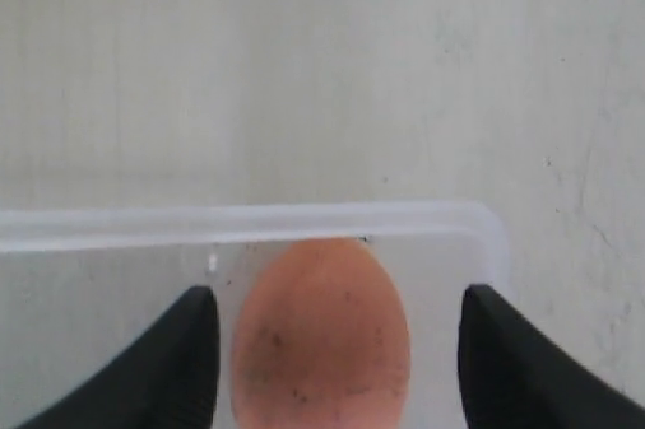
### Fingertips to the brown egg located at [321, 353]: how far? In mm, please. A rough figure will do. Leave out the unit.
14

